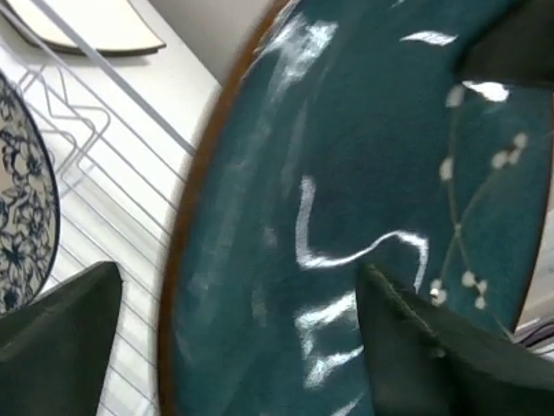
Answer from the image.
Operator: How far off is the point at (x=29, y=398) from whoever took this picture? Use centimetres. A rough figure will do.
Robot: 9 cm
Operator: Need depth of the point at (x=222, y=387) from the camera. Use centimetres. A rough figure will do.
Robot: 13 cm
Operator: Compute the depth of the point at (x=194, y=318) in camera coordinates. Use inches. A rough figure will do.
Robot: 5 in
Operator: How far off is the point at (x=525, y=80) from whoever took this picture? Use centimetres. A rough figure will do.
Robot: 21 cm
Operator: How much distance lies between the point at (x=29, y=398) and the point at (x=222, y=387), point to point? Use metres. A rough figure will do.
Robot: 0.05 m
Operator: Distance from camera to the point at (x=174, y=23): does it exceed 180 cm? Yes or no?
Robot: no
